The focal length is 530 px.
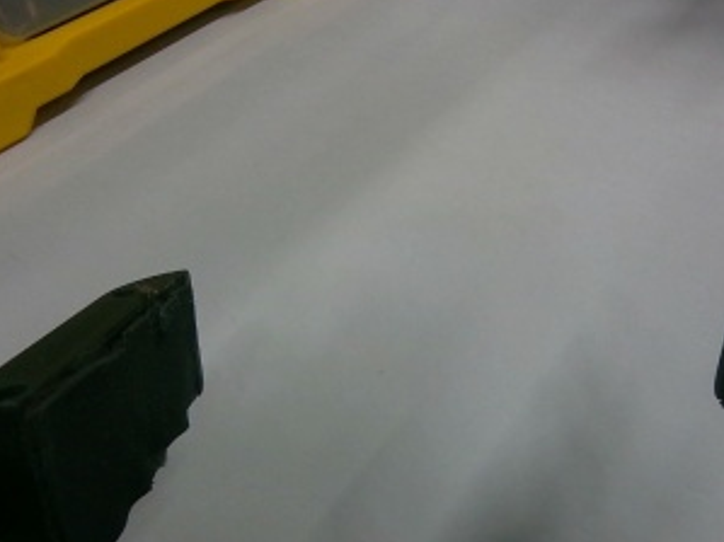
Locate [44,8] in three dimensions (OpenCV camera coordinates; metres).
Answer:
(-0.123, -0.102, 0.215)

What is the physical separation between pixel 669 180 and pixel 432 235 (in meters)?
0.096

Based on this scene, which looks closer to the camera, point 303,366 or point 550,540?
point 550,540

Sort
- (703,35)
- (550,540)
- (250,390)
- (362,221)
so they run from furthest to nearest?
(703,35) > (362,221) > (250,390) > (550,540)

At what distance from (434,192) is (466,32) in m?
0.111

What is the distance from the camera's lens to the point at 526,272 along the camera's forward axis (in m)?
0.169

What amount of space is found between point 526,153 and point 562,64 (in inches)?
2.64

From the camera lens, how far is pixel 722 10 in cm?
25.9

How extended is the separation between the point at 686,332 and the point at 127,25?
24.8cm

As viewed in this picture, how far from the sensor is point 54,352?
0.220ft

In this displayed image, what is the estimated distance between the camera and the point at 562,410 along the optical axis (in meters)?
0.141

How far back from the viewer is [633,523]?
0.123 meters

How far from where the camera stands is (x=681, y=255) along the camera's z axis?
17.0 cm

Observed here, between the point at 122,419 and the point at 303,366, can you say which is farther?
the point at 303,366

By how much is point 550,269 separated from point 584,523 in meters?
0.078

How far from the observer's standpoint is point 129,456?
7.2cm

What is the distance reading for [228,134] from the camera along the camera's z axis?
21.7 centimetres

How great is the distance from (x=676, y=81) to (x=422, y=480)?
210 mm

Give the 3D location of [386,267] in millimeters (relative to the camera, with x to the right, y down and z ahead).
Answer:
(8, -1, 173)

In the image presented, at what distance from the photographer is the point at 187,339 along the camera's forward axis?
0.269 feet

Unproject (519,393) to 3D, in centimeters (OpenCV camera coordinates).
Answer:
(4.5, 3.5, 14.5)

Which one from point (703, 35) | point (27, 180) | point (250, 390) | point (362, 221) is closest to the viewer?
point (250, 390)

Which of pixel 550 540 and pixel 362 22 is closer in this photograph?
pixel 550 540
